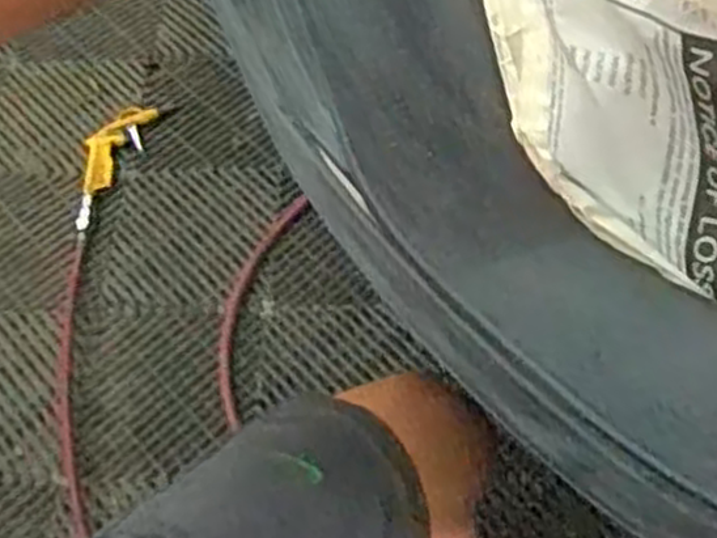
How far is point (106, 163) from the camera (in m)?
1.26
